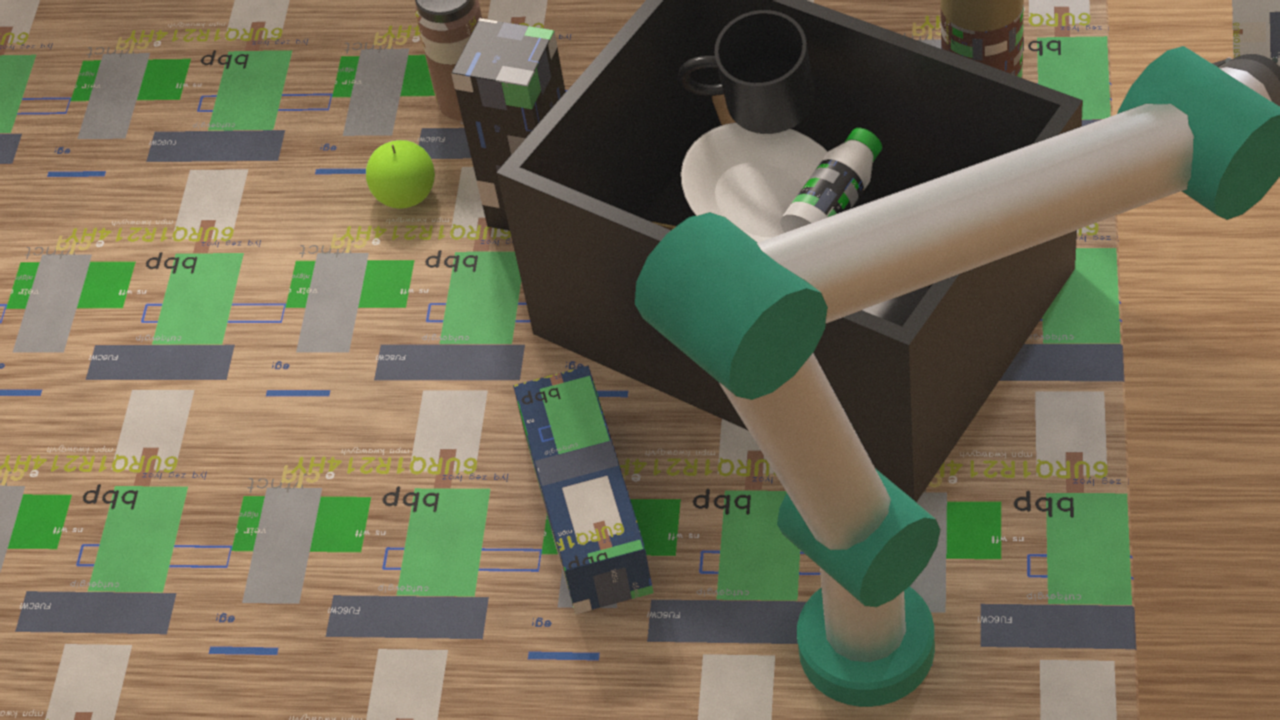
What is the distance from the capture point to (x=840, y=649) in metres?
2.003

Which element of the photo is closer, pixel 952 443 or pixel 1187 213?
pixel 952 443

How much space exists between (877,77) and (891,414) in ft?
1.113

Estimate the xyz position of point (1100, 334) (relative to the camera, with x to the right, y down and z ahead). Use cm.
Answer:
(41.1, -2.3, 222.7)

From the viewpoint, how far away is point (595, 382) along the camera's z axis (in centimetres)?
225.4

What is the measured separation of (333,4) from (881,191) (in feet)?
2.117

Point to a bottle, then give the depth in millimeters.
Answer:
(834, 181), 2135 millimeters

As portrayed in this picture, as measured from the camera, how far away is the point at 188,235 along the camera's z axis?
2.421 m

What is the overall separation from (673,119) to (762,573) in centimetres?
47.7

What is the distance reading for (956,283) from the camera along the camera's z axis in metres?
2.005

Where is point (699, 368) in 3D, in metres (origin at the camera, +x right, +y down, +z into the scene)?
(0.052, 0.007, 2.172)

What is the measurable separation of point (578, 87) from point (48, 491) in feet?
1.968

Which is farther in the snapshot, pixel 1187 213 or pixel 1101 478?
pixel 1187 213

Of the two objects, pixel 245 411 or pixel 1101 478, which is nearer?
pixel 1101 478

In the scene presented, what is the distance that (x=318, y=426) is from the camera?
225.7cm

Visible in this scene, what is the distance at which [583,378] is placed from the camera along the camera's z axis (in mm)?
2172

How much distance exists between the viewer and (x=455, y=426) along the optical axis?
2.240 m

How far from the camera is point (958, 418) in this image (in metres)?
2.146
